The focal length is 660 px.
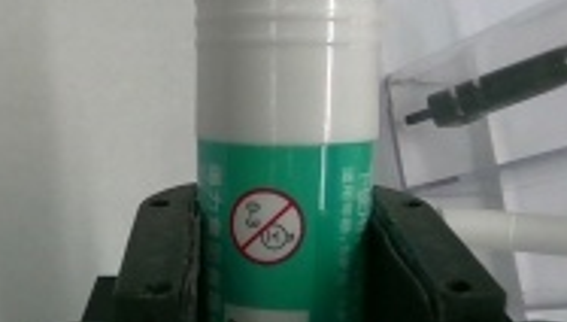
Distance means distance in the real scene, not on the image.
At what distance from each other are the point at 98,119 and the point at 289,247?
9.8 cm

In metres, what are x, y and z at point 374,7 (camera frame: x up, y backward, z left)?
(0.019, -0.085, -0.011)

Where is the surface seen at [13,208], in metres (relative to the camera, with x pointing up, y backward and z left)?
(-0.011, -0.145, 0.062)

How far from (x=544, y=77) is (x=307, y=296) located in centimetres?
13.7

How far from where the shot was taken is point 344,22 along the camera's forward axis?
0.081 metres

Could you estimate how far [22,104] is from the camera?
0.152 meters

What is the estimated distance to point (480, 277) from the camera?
76mm

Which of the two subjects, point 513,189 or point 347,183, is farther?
point 513,189

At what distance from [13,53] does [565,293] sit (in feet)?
0.517

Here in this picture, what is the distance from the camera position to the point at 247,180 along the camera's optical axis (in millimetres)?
81

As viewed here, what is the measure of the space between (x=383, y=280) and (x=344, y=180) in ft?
0.046

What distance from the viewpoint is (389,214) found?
3.60 inches

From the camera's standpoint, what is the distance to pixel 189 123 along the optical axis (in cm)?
18.2

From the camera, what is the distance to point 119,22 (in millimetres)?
175

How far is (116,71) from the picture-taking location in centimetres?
17.1

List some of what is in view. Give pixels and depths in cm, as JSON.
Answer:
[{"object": "green glue stick", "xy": [286, 290], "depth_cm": 8.2}]

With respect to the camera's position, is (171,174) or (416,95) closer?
(171,174)
